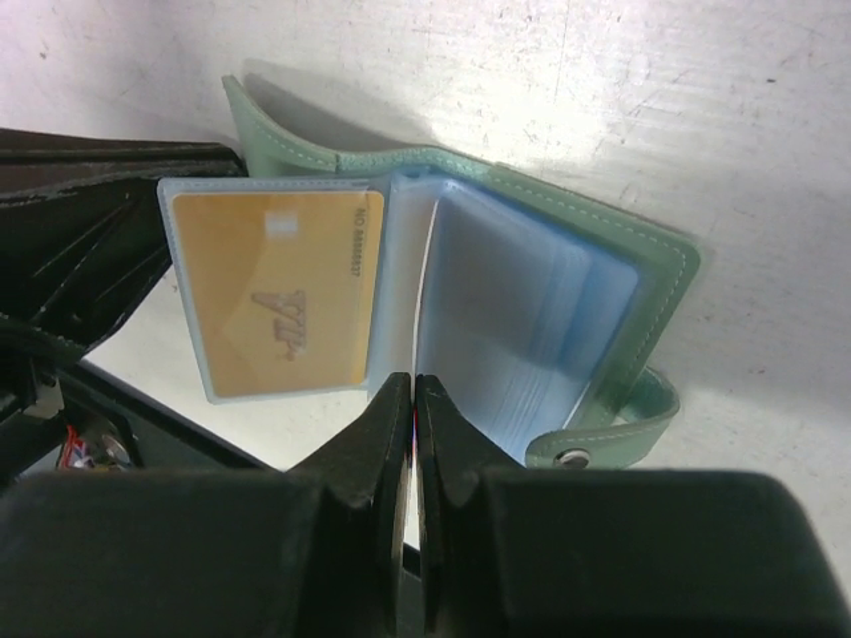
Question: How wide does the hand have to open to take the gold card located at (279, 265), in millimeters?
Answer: 55

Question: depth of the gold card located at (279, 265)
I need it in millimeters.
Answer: 156

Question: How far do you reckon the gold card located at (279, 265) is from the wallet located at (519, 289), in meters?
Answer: 0.07

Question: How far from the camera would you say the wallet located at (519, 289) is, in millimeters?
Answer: 152

